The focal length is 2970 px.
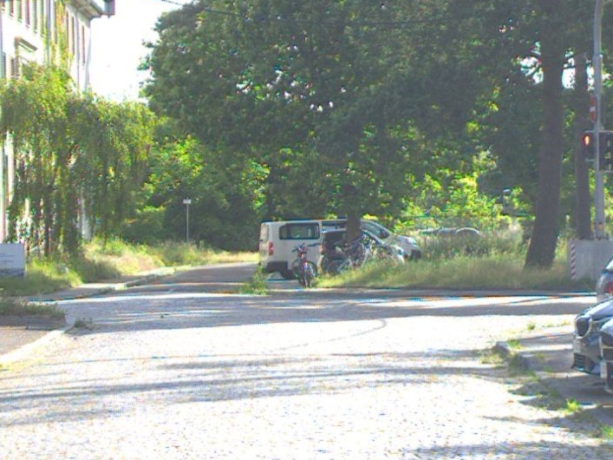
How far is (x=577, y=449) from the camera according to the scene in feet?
67.2

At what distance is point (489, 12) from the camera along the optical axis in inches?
2756

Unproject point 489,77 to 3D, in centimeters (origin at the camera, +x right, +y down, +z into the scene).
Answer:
(429, -354, 6979)

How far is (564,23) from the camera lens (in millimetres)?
70408

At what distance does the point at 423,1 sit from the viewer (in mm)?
72166

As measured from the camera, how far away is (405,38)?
72035 millimetres

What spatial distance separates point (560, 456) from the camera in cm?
1966

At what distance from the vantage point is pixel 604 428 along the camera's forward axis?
2290 centimetres

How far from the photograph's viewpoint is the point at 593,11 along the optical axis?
7424 centimetres

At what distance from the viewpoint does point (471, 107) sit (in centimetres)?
7401
